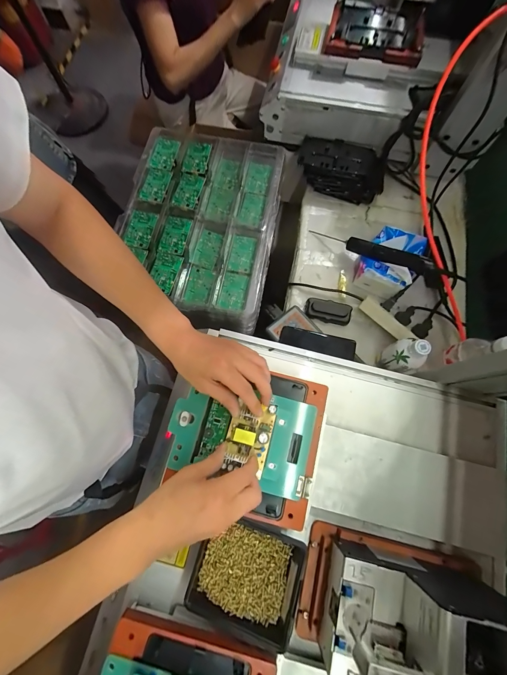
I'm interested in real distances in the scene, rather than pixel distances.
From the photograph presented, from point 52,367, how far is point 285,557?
1.272 ft

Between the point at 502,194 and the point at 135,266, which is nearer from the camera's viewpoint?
the point at 135,266

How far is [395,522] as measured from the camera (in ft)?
1.371

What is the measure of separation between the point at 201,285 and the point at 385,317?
428mm

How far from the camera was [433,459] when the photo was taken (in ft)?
1.452

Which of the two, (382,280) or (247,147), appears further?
(247,147)

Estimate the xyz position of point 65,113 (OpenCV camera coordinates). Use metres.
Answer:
(-1.216, -1.452, 1.862)

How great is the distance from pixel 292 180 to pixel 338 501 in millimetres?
904

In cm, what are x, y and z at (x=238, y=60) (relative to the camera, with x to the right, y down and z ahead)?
(-6.1, -113.8, 118.0)

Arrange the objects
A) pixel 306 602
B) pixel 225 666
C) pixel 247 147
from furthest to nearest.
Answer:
pixel 247 147, pixel 306 602, pixel 225 666

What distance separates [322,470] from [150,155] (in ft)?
2.776

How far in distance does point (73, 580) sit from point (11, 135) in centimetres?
42.8

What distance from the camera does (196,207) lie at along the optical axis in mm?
726

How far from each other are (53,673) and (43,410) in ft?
2.287

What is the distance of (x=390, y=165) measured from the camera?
0.786 m

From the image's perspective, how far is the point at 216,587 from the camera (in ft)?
1.259

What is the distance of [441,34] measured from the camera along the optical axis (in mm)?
701

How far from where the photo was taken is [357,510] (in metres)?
0.423

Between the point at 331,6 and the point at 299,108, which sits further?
the point at 331,6

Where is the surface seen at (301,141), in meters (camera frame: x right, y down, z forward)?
(0.132, -0.541, 0.791)

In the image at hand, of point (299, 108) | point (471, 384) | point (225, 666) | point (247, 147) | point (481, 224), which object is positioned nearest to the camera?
point (225, 666)

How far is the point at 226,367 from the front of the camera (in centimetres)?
36.3

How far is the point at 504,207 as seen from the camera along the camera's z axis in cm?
90.3
